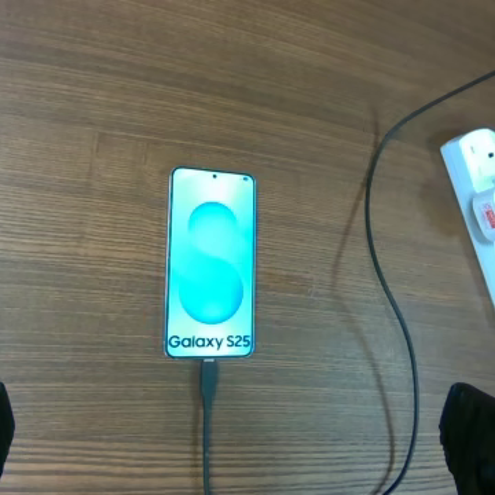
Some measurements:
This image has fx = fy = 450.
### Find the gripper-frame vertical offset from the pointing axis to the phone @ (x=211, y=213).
Shift 5.7cm down.

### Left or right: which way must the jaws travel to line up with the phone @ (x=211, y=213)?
Left, I think.

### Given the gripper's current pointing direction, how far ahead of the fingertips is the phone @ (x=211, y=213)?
About 25.5cm, forward only.

